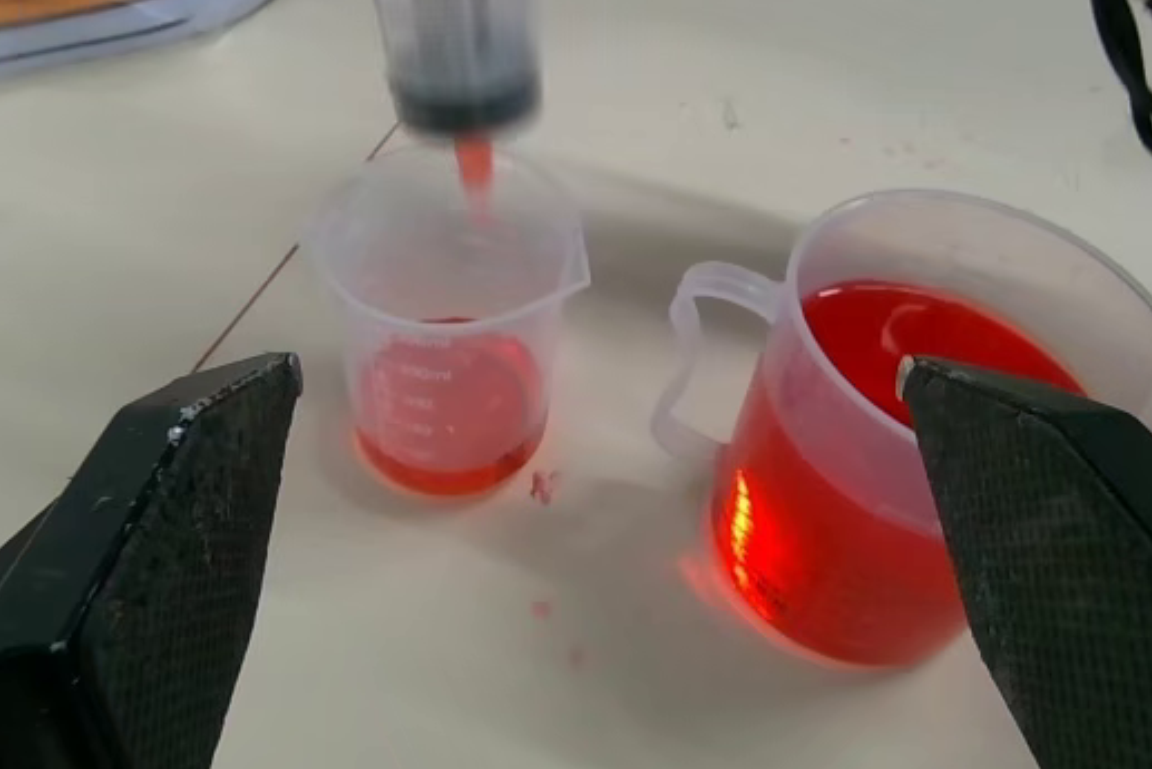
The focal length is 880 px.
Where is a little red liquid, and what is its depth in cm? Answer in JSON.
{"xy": [451, 406], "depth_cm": 26.3}
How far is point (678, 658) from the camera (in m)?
0.254
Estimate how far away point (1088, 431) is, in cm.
7.4
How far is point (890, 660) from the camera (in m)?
0.252
